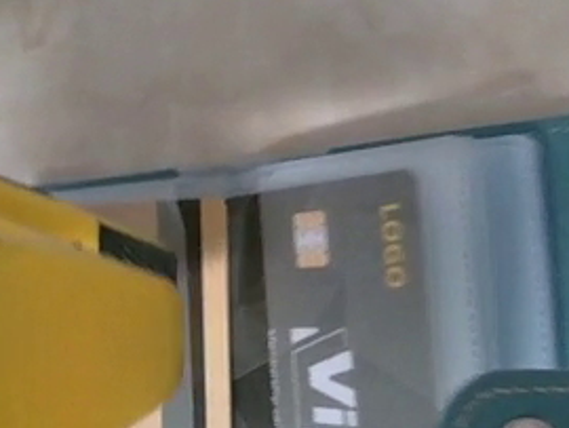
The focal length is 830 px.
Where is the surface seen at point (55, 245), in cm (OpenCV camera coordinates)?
(-2.7, 0.4, 10.1)

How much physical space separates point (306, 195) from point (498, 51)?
4.8 centimetres

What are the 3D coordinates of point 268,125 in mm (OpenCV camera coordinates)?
(-3, -20, 188)

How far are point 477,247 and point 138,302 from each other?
0.226 feet

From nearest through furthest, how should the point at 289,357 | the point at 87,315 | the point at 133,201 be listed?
the point at 87,315, the point at 289,357, the point at 133,201

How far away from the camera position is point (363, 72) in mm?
174

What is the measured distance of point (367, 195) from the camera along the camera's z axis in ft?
0.54

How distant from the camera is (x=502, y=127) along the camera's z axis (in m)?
0.15

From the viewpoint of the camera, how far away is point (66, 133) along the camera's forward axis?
0.23m

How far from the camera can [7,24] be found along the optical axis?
24.2 centimetres

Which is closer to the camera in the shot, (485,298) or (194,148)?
(485,298)

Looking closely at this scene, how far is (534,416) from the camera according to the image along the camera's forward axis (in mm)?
115

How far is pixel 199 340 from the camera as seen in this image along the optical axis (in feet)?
0.61

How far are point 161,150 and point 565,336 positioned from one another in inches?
4.30

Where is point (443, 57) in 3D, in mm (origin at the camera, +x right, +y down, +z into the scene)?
(32, -31, 164)

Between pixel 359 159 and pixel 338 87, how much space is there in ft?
0.07

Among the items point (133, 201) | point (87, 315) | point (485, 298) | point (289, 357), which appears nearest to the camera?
point (87, 315)

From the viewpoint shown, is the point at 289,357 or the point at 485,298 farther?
the point at 289,357

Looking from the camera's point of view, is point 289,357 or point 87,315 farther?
point 289,357

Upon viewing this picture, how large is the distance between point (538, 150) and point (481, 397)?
50 millimetres

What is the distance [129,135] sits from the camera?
213mm

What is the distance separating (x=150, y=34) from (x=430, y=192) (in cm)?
9.1

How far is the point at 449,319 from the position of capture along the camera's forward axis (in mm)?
152
